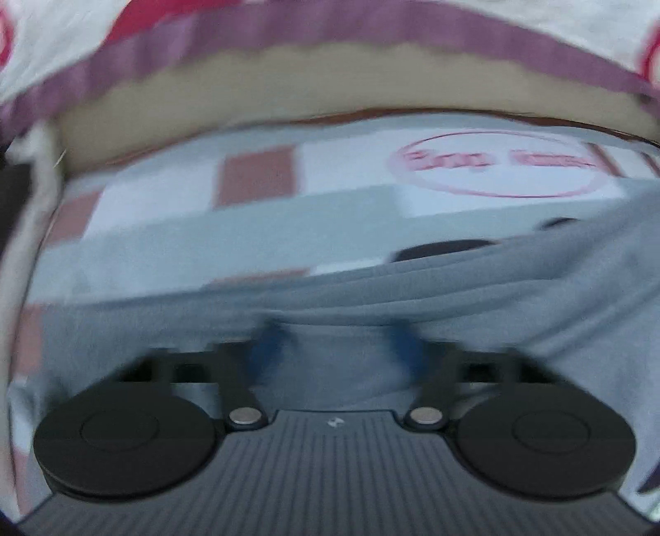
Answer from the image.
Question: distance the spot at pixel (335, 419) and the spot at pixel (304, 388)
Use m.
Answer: 0.077 m.

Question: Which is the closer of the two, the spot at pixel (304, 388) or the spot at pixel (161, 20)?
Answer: The spot at pixel (304, 388).

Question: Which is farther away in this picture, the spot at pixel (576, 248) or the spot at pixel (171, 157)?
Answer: The spot at pixel (171, 157).

